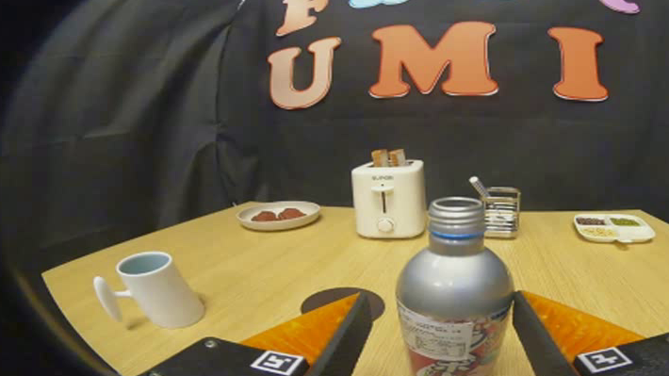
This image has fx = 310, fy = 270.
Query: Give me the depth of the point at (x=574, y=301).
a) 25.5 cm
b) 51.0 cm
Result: a
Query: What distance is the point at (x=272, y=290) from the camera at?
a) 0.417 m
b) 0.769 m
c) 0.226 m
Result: a
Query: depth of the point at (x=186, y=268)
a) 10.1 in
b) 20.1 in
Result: b
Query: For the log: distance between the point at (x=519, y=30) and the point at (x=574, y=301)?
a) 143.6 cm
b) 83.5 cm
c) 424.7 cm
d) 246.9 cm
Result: b
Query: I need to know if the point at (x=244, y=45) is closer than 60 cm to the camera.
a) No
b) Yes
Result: a
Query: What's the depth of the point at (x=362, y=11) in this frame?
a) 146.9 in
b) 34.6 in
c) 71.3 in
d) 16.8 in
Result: b
